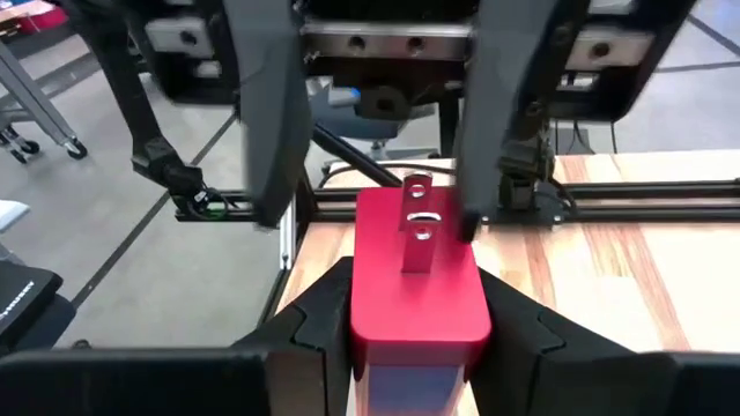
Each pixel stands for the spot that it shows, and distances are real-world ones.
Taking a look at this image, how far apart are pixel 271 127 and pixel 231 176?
258.5 cm

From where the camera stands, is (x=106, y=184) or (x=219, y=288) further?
(x=106, y=184)

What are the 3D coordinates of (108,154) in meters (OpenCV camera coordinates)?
(-2.023, -0.426, 2.867)

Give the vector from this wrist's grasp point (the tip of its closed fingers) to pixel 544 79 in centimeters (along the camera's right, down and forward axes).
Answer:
(4.6, -6.1, 1.3)

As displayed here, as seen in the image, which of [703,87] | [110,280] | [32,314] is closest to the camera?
[32,314]

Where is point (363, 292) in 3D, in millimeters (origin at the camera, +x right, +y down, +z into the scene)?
(-2, 17, 78)

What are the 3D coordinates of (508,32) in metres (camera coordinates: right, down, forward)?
(0.037, -0.047, 0.100)

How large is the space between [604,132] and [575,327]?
2.57 meters

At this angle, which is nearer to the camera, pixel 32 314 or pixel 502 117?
pixel 502 117

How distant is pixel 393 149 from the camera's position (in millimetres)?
1867

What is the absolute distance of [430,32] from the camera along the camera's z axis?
0.405 feet

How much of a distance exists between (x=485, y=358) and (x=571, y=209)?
59.0 centimetres

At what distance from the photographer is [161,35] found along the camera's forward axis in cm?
13.3

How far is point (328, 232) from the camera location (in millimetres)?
670

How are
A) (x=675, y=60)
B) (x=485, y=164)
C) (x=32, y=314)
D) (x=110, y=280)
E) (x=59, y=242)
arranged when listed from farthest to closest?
(x=675, y=60)
(x=59, y=242)
(x=110, y=280)
(x=32, y=314)
(x=485, y=164)

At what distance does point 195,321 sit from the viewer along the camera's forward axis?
1576mm

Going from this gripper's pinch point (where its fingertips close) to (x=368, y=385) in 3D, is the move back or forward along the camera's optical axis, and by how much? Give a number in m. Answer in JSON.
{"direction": "back", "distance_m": 0.027}

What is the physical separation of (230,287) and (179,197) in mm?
1077

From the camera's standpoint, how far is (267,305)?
57.5 cm

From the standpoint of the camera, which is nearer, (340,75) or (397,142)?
(340,75)

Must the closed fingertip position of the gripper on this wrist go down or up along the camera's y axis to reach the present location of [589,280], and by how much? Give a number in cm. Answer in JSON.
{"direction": "down", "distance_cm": 8.0}

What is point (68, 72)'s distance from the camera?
126.92 inches

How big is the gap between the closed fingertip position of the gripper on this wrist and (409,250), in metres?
0.03

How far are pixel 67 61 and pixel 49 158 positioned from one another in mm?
904

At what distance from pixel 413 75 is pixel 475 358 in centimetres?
10.5

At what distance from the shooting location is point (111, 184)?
2.54 m

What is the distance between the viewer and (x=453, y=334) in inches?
2.83
